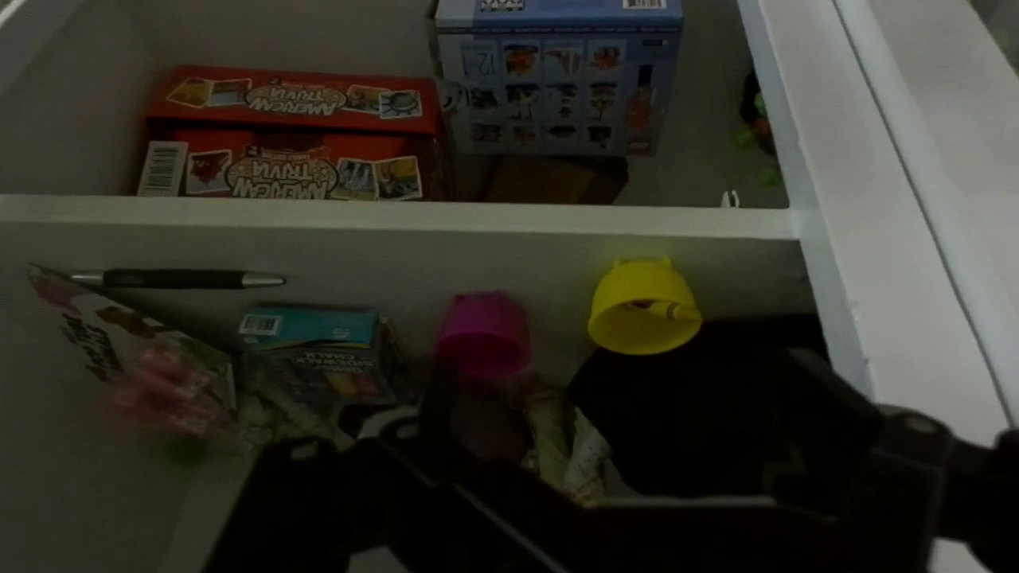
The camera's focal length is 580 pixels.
Q1. What's the distance between the crayon near x=672, y=310 and the yellow bowl near x=641, y=283? Round it.
A1. 0.02 meters

Q2. Quick check: the yellow bowl near x=641, y=283 wider than 0.1 meters?
[a] Yes
[b] No
A2. b

